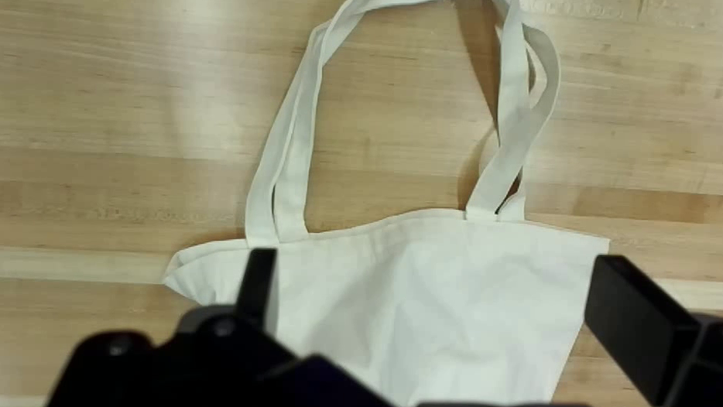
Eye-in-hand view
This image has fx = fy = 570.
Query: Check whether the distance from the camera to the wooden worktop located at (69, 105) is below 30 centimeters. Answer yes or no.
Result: no
